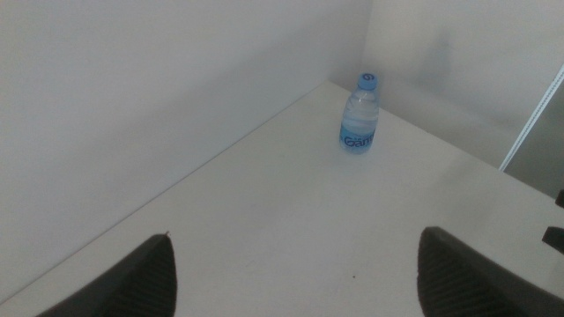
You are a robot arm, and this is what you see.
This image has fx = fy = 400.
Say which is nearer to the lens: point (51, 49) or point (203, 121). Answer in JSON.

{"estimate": "point (51, 49)"}

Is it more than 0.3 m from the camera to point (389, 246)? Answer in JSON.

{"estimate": true}

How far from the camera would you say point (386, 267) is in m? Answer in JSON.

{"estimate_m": 0.612}

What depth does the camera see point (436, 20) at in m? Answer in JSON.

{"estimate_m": 0.828}

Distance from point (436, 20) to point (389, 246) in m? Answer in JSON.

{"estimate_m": 0.490}

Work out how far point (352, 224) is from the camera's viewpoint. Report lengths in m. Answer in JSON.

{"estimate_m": 0.669}

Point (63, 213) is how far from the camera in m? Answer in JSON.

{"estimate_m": 0.569}

